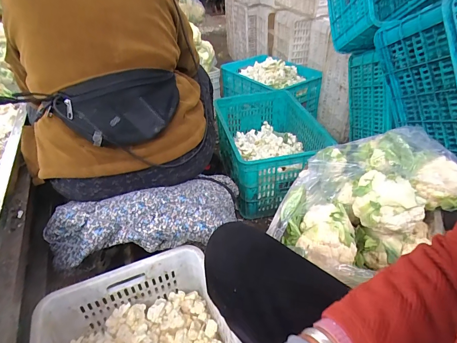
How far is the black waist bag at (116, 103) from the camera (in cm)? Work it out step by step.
Edges: (58, 116), (179, 92)
Physical size ≈ 26.7 cm
Apparent size = sqrt((179 - 58)^2 + (116 - 92)^2) = 123 px
Focal length ≈ 310 px
Depth = focal length * physical size / apparent size = 310 * 26.7 / 123 = 67.3 cm
